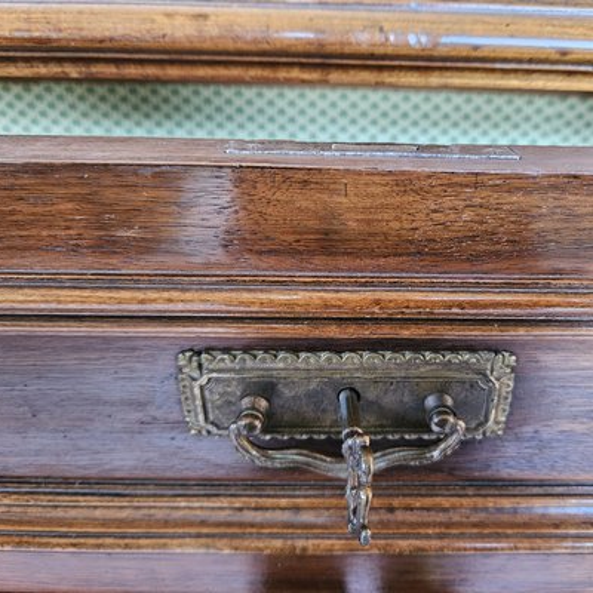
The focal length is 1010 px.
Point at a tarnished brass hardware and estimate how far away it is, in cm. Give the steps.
Pixel: (346, 406)
Opposite edges: (183, 406), (506, 409)
Size in the image = sqrt((506 - 183)**2 + (409 - 406)**2) = 323 px
True size ~ 10.7 cm
Distance from the camera = focal length * true size / size in the image = 1010 * 10.7 / 323 = 33.5 cm
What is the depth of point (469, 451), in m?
0.358
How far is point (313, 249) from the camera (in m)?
0.309
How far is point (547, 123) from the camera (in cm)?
43.8
